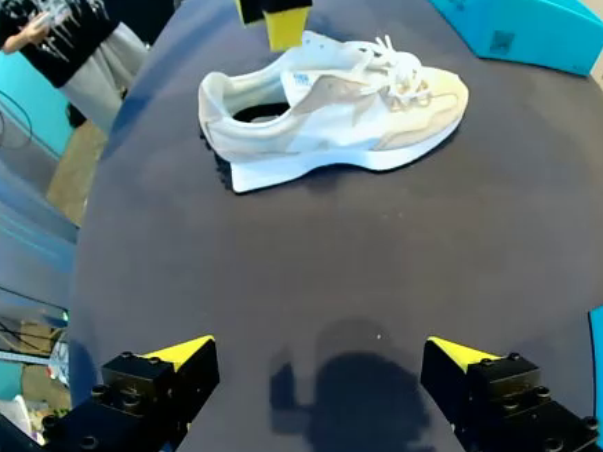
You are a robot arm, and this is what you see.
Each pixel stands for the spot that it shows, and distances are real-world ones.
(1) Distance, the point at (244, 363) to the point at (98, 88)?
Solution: 45.2 inches
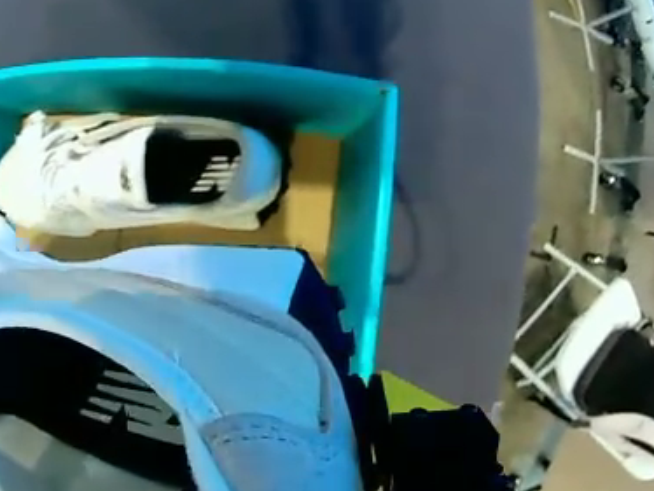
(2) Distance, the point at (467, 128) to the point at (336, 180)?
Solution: 6.2 inches
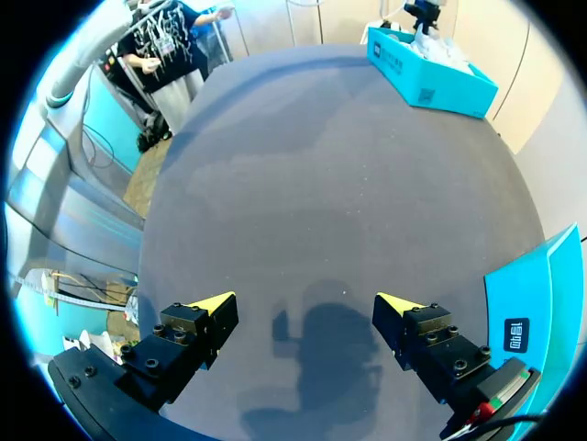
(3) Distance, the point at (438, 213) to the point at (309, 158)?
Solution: 9.4 inches
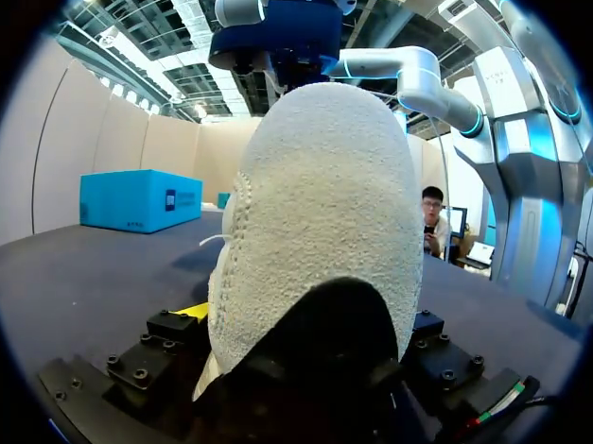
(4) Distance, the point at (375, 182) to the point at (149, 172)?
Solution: 17.4 inches
